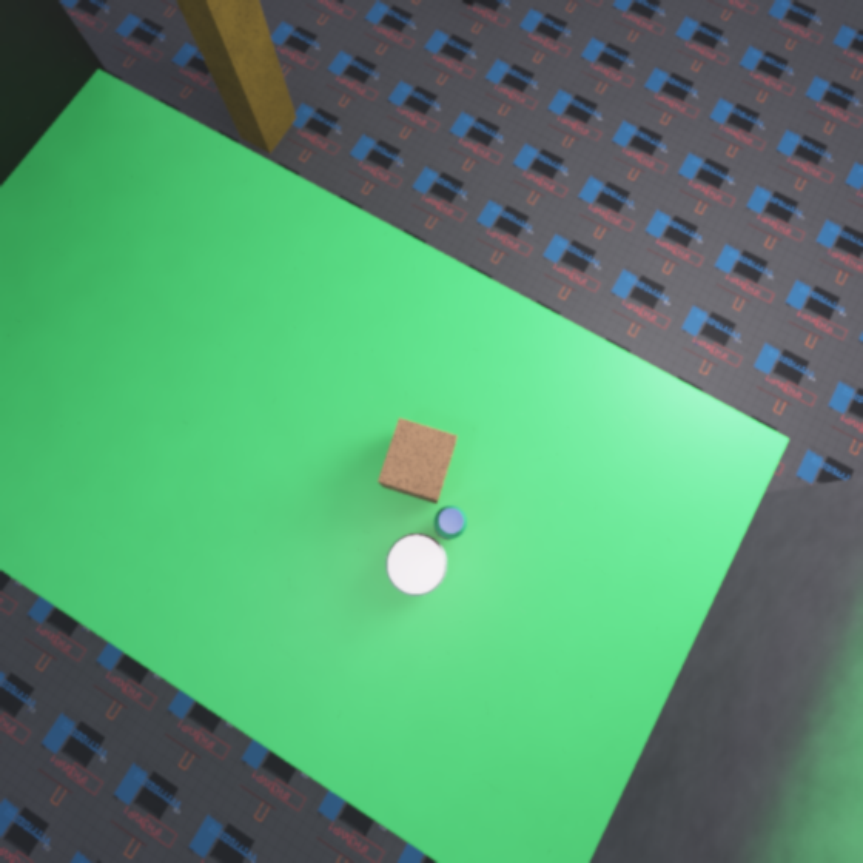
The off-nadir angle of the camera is 12 deg.
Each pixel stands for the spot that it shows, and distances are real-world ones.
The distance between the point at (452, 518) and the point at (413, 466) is 10 cm.
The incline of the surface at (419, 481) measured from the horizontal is 0 deg.
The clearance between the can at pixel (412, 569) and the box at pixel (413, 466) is 5 cm.
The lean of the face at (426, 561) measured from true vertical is 90 deg.
